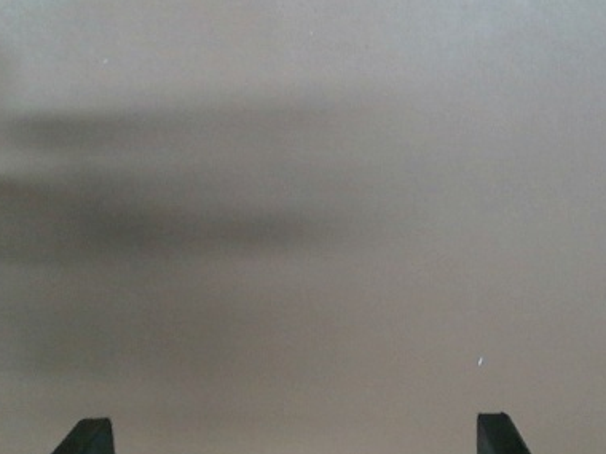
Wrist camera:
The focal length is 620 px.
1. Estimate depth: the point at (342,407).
0.614 m
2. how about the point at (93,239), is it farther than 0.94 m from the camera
no
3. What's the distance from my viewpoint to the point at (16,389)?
0.661 m
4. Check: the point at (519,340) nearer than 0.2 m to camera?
no
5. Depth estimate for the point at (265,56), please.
0.521 m
